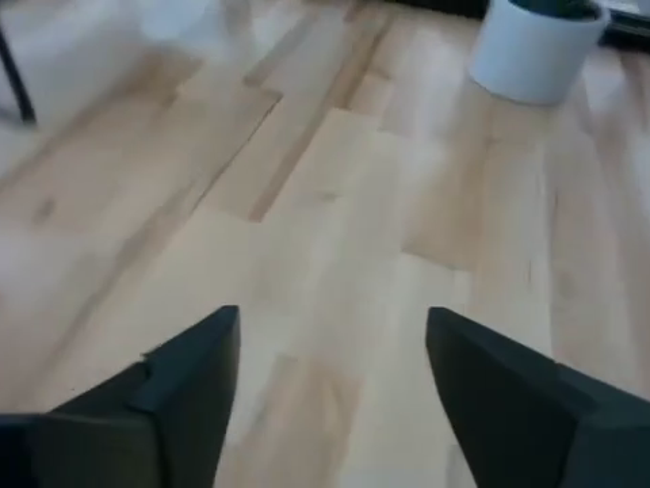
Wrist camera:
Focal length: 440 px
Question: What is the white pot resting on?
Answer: The white pot is on the light wooden surface.

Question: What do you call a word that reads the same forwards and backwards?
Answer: A palindrome

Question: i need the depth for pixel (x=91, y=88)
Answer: 362 millimeters

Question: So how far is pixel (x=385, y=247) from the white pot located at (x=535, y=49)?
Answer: 255 millimeters

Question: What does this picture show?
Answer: A slightly blurry view from a gripper with two dark jaws, looking over a light wooden surface with a white pot near the top right.

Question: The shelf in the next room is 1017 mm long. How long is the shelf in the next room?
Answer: 1017 mm

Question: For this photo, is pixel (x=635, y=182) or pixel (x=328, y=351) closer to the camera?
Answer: pixel (x=328, y=351)

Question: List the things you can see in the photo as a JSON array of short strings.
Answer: ["wooden surface", "white pot", "two dark gripper jaws", "thin black object at the left edge"]

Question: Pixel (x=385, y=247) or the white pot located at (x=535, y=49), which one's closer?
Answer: pixel (x=385, y=247)

